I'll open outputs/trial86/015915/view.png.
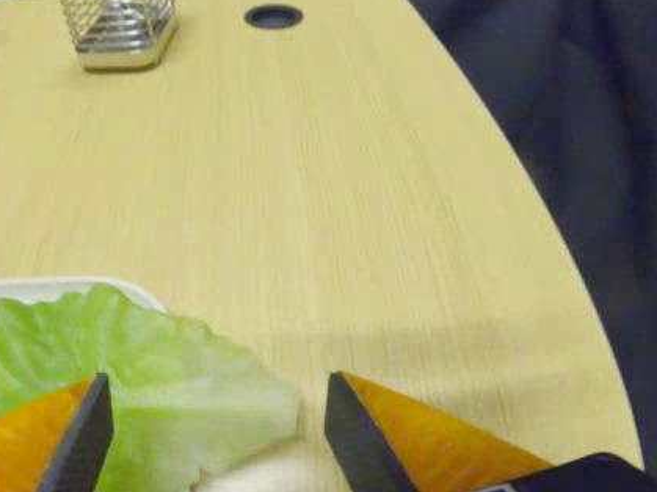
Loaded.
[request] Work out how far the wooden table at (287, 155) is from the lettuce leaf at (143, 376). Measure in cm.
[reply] 18.3 centimeters
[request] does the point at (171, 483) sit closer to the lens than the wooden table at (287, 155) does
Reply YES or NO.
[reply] YES
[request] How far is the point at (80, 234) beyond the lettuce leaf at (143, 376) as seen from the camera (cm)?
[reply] 6.3 centimeters
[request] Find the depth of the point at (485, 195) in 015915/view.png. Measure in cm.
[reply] 30.3 centimeters
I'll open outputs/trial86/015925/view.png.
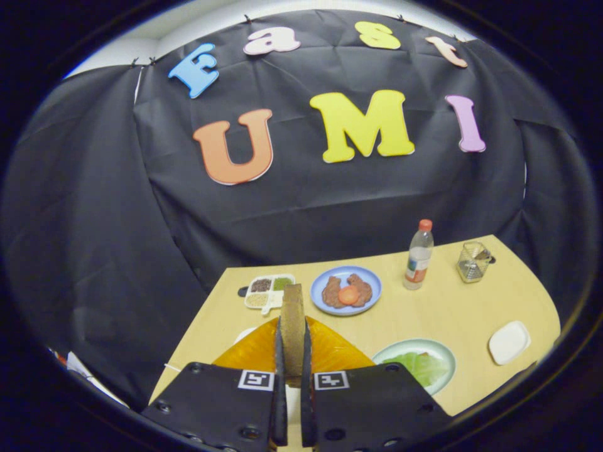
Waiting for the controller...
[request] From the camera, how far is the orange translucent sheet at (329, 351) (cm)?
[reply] 8.8 centimeters
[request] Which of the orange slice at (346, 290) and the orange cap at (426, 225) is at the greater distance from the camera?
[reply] the orange slice
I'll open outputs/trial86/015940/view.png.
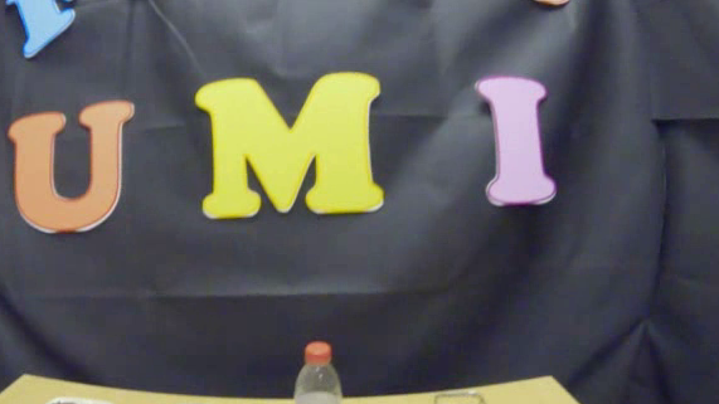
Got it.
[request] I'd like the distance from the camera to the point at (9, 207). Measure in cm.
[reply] 65.8 centimeters
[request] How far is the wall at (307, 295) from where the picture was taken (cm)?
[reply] 78.3 centimeters
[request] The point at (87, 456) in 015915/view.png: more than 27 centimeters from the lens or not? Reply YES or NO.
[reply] NO
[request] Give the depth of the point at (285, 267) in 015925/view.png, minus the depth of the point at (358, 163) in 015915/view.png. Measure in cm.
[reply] 42.7 centimeters
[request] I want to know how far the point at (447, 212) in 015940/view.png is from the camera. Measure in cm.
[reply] 80.0 centimeters
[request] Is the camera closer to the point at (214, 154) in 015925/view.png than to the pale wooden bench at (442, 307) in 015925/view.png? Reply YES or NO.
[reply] NO
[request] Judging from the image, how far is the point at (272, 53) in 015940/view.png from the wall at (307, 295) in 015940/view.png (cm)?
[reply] 56.2 centimeters
